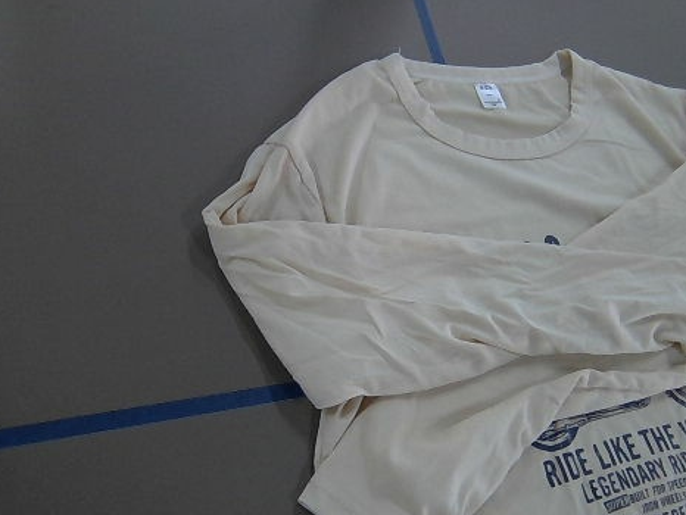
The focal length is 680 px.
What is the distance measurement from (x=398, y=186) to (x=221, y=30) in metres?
0.168

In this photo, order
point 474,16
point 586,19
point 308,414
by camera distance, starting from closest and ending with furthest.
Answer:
1. point 308,414
2. point 474,16
3. point 586,19

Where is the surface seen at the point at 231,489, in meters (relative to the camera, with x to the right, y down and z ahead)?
(-0.060, 0.126, 0.366)

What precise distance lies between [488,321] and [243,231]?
0.169 metres

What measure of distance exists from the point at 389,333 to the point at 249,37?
23.9 cm

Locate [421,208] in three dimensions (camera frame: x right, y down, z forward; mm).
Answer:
(55, -34, 482)

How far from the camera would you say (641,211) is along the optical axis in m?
0.534

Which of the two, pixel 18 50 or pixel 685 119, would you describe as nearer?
pixel 18 50

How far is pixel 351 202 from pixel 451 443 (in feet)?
0.565

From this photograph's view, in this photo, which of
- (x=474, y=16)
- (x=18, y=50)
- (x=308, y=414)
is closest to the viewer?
(x=308, y=414)

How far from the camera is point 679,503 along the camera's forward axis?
0.435 metres

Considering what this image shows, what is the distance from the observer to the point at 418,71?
0.536 m

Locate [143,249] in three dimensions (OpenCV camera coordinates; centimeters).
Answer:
(-11.9, -0.5, 41.1)

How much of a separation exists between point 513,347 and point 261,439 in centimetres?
17.6

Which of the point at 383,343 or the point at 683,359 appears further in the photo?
the point at 683,359

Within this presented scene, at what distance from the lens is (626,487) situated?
0.429 meters

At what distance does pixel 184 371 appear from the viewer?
0.386 m

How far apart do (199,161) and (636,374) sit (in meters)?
0.327

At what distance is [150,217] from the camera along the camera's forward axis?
422mm

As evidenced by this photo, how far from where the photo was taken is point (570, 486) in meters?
0.419

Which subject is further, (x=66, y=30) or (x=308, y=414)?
(x=66, y=30)

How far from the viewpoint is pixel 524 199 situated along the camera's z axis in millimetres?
511

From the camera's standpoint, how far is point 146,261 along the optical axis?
0.409 m
